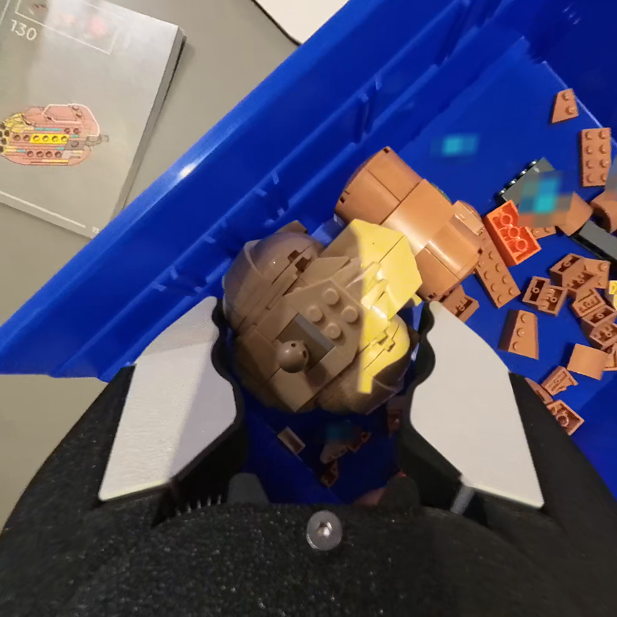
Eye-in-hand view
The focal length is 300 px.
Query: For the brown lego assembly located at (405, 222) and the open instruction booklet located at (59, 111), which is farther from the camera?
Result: the open instruction booklet
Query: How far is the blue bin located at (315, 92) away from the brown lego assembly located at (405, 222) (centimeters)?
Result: 4.8 centimeters
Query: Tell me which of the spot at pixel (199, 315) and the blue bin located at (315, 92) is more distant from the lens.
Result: the spot at pixel (199, 315)
